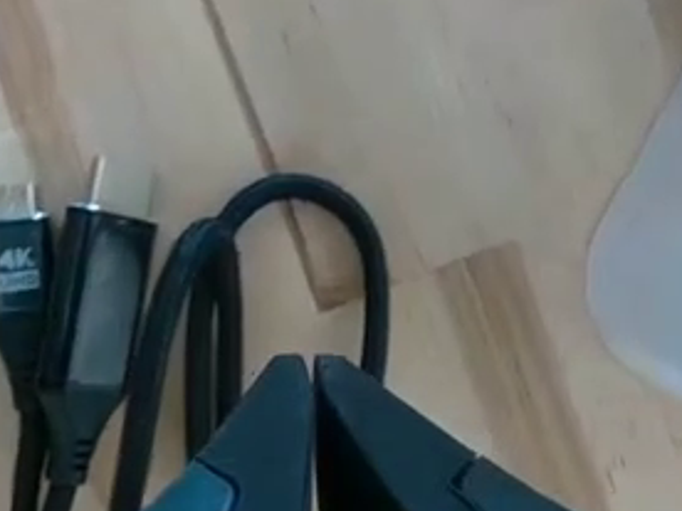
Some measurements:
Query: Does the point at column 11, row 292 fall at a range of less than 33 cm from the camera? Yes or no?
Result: Yes
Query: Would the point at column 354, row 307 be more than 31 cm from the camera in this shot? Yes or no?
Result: No
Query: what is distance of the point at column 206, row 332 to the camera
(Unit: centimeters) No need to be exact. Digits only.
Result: 16
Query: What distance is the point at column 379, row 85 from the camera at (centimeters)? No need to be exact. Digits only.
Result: 17
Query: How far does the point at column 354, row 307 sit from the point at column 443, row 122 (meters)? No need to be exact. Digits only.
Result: 0.04
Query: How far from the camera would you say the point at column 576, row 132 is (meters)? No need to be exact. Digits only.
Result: 0.17
